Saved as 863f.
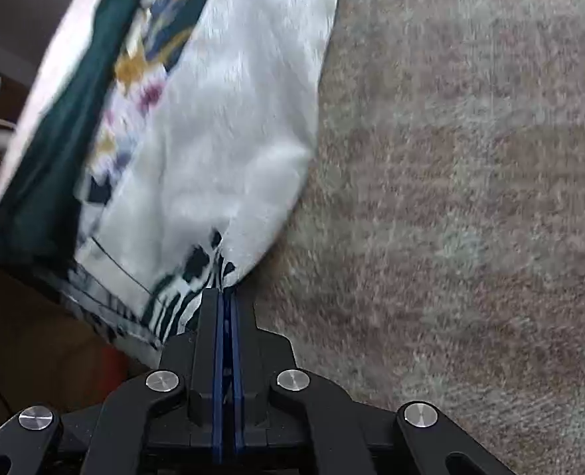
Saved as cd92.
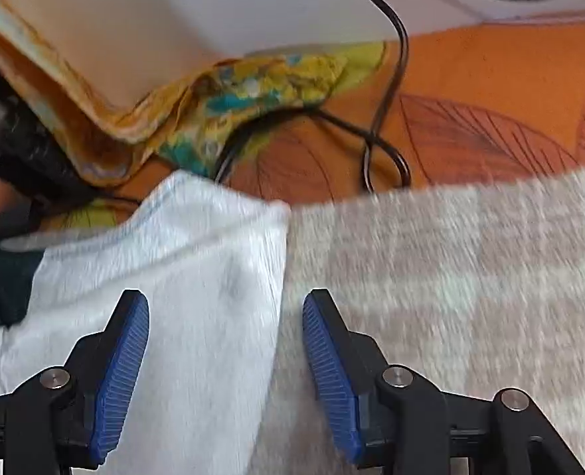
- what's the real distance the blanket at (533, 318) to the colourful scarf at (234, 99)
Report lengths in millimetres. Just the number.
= 146
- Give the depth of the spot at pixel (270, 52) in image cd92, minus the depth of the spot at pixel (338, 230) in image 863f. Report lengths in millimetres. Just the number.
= 33
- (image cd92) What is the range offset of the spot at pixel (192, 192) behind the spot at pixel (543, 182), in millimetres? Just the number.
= 43
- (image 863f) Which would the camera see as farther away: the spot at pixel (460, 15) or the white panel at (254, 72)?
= white panel at (254, 72)
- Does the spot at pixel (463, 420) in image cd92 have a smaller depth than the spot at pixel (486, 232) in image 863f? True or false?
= true
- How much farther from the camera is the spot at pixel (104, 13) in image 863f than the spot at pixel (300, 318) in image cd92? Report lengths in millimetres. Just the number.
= 160
